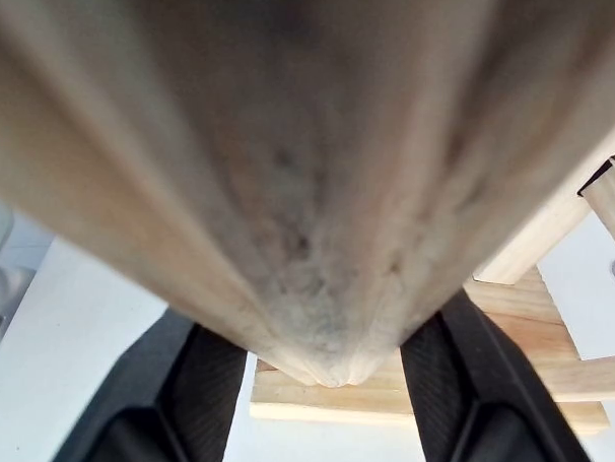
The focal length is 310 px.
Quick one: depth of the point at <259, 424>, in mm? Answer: 188
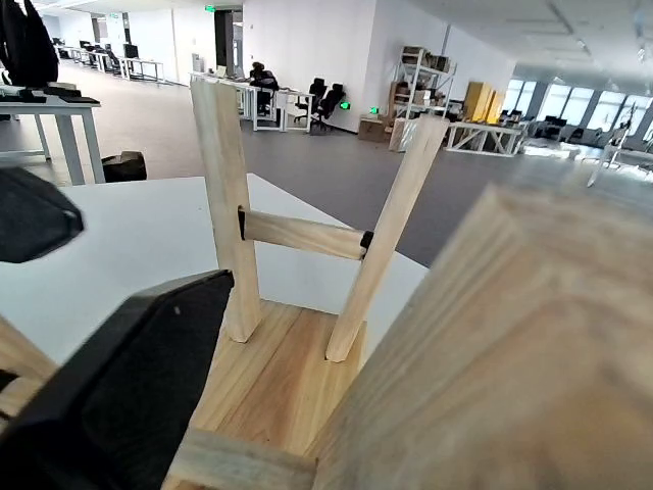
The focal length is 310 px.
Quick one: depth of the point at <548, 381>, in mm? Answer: 69
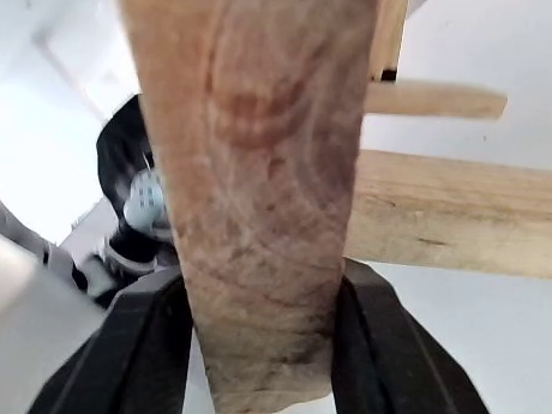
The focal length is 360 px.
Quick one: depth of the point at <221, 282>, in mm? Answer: 71
